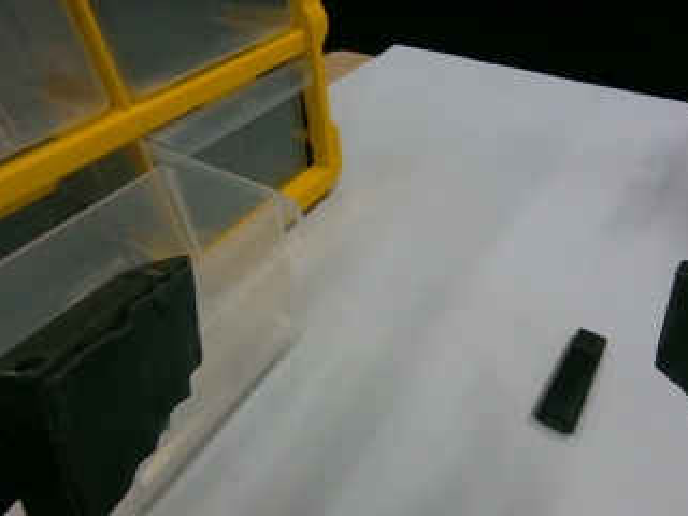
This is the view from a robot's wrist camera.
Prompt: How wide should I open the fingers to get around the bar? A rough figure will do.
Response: 2 cm

